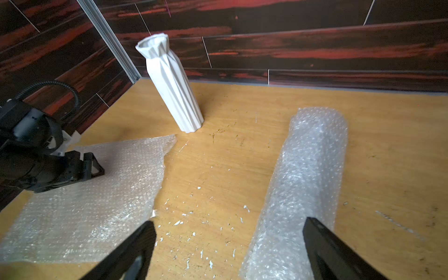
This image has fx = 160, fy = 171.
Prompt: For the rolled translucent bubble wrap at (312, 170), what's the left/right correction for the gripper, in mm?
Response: 133 millimeters to the right to line up with the rolled translucent bubble wrap at (312, 170).

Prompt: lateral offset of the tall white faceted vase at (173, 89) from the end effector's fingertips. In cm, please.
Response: 13.1 centimeters to the left or so.

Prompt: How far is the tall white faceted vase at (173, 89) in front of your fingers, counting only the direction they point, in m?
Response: The tall white faceted vase at (173, 89) is 0.328 meters ahead.

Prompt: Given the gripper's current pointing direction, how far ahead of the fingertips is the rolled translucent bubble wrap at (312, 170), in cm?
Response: Roughly 13.7 centimeters.

